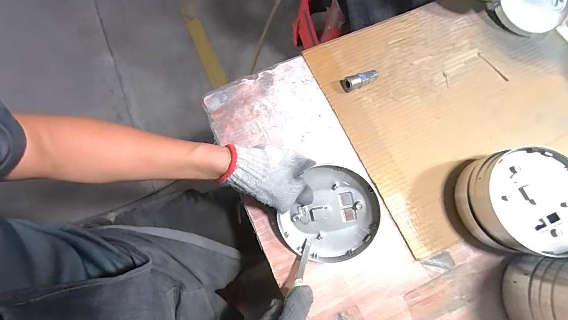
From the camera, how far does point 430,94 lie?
0.47 metres

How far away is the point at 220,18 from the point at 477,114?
44.19 inches

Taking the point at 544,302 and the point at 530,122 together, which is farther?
the point at 530,122

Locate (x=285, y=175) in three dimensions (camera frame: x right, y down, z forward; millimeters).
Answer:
(2, 20, 356)

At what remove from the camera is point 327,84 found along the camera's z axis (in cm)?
47.9

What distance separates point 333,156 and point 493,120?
0.866 feet

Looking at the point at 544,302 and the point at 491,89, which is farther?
the point at 491,89

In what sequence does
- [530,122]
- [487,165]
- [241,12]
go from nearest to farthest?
[487,165]
[530,122]
[241,12]

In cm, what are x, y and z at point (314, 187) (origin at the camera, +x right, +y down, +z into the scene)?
(4.2, 3.7, 39.5)

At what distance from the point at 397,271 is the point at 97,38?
162.2cm

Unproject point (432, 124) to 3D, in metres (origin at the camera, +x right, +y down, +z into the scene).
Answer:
(0.236, -0.056, 0.456)

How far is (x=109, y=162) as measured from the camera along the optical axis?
13.55 inches

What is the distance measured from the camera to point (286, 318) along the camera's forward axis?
32.1cm

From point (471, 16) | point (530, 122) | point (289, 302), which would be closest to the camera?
point (289, 302)

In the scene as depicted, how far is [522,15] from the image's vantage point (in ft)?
1.61

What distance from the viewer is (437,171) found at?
17.32 inches

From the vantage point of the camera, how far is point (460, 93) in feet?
1.54

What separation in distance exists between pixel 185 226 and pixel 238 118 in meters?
0.21

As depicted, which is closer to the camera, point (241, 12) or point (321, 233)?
point (321, 233)

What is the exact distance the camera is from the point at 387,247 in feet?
1.36

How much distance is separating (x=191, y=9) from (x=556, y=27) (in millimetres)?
1269

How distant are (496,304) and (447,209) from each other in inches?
5.45

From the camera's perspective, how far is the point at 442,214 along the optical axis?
42.4 centimetres
